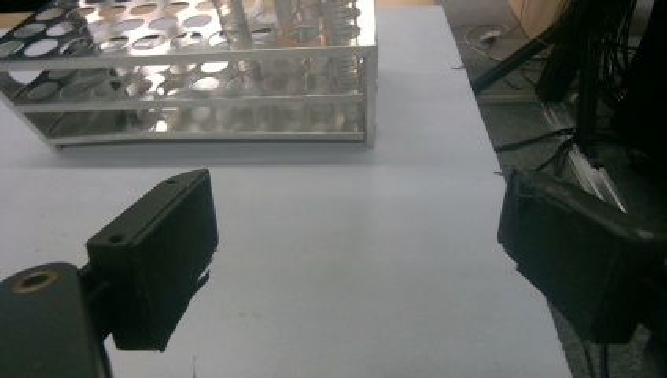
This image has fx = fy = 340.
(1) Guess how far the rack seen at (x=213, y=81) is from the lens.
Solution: ~0.208 m
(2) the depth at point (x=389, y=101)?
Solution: ~0.268 m
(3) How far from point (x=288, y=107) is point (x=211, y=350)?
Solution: ~0.145 m
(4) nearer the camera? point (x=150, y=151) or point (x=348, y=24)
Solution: point (x=348, y=24)
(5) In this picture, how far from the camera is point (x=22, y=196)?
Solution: ~0.231 m
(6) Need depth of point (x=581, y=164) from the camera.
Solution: ~1.068 m
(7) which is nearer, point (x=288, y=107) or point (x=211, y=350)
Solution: point (x=211, y=350)
